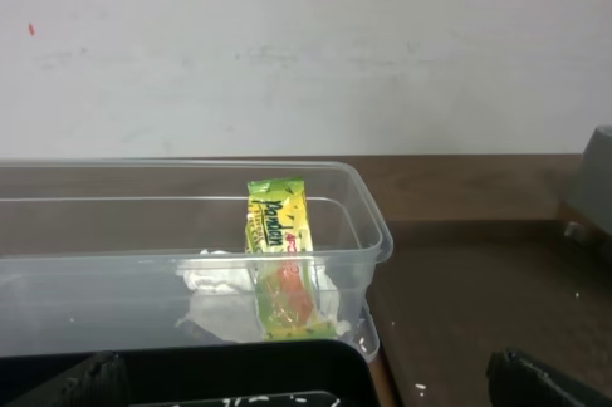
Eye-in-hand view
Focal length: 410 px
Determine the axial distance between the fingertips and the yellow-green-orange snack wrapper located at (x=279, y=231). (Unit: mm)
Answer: approx. 210 millimeters
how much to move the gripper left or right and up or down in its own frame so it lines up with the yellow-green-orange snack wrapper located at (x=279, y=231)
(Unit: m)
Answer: 0.020 meters left and 0.070 meters down
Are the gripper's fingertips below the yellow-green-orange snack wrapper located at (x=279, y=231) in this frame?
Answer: yes
